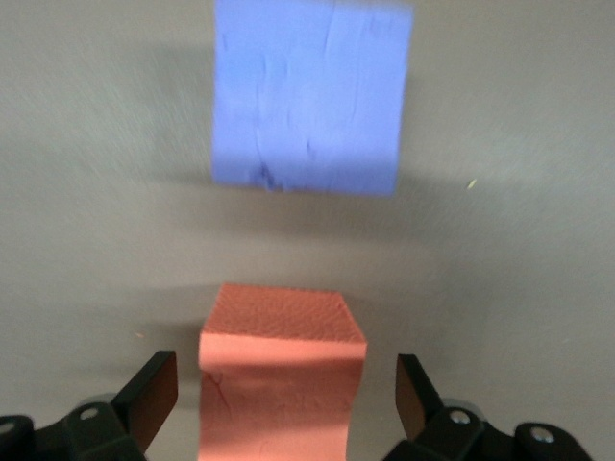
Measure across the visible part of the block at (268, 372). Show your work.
Actual span ≈ 5.6 cm
Edge pixels: (202, 372), (360, 372)
Span in pixels = 360 - 202 = 158 px
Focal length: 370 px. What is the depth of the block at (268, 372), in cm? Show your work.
Distance = focal length · actual span / span in pixels = 370 · 5.6 / 158 = 13.1 cm
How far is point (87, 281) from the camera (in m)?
0.17
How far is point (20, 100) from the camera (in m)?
0.16
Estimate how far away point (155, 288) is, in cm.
17.9
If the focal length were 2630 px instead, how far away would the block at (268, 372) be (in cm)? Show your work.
Distance = focal length · actual span / span in pixels = 2630 · 5.6 / 158 = 93.2 cm
